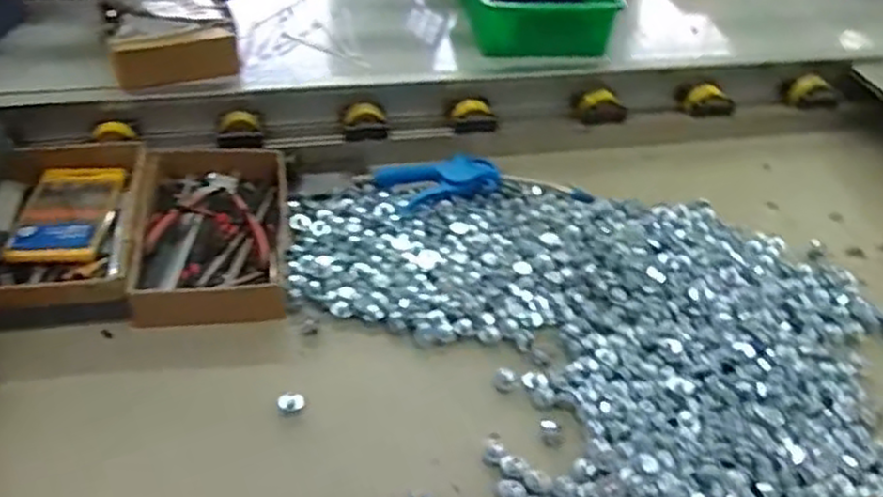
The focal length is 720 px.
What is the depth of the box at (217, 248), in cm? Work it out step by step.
Edges: (206, 148), (206, 325)
Physical span across the line of sight: about 18.6 cm
Span in the image = 325 - 148 = 177 px
Depth = focal length * physical span / span in the image = 720 * 18.6 / 177 = 75.7 cm
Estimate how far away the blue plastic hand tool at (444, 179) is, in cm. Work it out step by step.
Edges: (376, 187), (498, 169)
Physical span across the line of sight: about 14.2 cm
Span in the image = sqrt((498 - 376)^2 + (187 - 169)^2) = 123 px
Depth = focal length * physical span / span in the image = 720 * 14.2 / 123 = 83.1 cm
